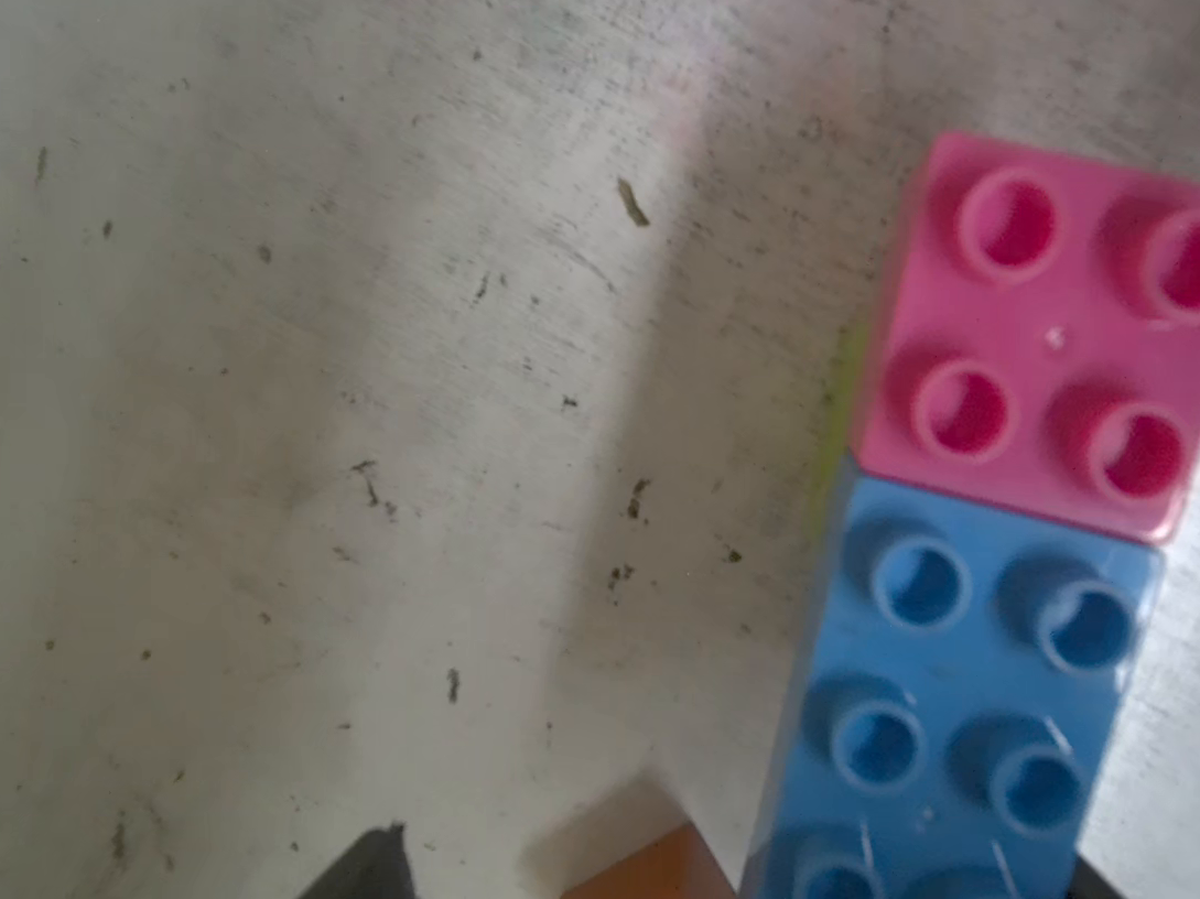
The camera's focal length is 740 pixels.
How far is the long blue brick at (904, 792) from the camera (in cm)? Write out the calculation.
Physical size ~ 3.2 cm
Edge pixels: (775, 755), (1074, 842)
Size in the image = sqrt((1074 - 775)**2 + (842 - 755)**2) = 311 px
Distance from the camera = focal length * physical size / size in the image = 740 * 3.2 / 311 = 7.6 cm
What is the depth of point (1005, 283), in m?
0.070
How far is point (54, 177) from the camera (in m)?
0.138
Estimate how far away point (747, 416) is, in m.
0.131
